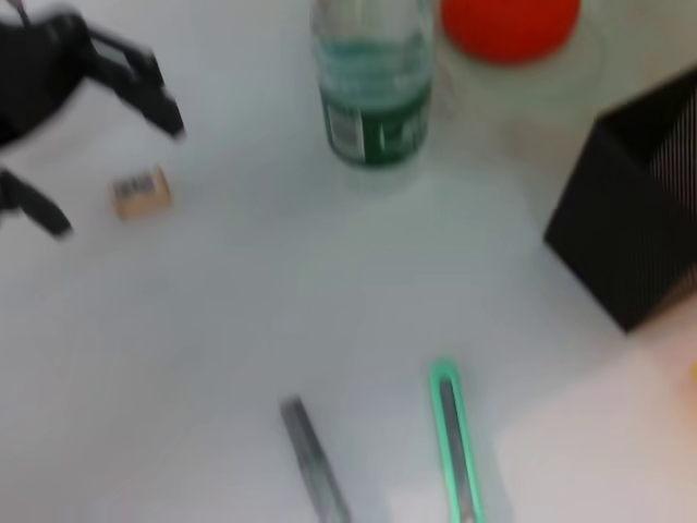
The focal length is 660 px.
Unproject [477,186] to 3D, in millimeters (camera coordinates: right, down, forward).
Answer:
(73, -46, 397)

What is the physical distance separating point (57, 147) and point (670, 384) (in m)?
0.389

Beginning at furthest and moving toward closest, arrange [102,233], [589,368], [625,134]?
[102,233] > [589,368] > [625,134]

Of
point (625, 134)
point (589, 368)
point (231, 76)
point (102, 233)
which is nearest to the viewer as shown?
point (625, 134)

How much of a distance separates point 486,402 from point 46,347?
0.785 ft

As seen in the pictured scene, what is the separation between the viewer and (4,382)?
0.357 metres

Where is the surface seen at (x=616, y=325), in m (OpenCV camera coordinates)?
(0.137, 0.033, 0.349)

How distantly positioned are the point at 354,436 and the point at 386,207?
0.448ft

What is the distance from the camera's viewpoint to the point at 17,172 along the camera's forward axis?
422mm

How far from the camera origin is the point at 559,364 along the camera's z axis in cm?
34.4

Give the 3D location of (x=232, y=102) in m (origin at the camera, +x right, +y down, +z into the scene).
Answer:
(-0.082, -0.106, 0.439)

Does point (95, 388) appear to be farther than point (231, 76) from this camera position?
No

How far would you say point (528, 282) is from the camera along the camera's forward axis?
0.366 meters

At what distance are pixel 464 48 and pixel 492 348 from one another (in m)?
0.194

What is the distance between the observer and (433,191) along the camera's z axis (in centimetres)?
39.7

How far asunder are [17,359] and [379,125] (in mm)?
233

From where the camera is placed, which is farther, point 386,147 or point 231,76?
point 231,76

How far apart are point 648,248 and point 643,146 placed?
6.4cm

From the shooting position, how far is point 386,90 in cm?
31.9

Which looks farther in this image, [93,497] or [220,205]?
[220,205]

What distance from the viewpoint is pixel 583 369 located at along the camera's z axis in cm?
34.3

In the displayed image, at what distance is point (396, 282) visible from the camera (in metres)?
0.371

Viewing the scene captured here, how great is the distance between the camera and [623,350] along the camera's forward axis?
0.346 metres
